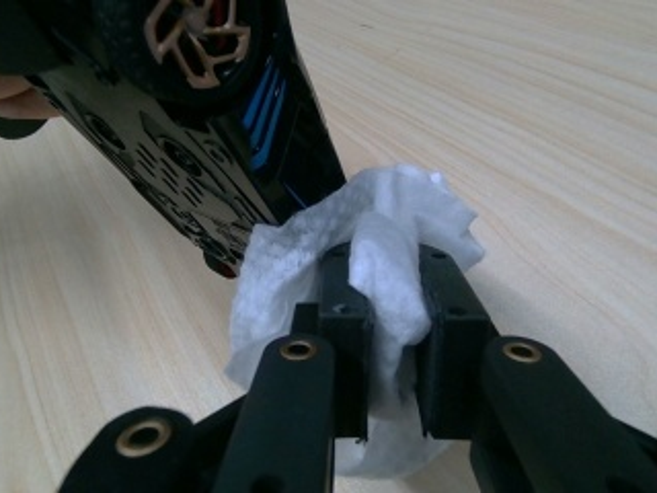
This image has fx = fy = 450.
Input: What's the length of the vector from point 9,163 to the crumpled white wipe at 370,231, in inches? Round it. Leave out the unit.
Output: 13
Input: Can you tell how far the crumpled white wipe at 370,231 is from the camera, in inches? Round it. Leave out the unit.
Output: 4
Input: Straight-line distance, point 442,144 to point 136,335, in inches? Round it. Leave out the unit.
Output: 6
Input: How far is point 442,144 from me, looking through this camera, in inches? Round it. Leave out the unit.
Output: 8
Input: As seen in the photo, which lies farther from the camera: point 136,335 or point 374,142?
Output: point 374,142
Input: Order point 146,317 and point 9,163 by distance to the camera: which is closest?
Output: point 146,317
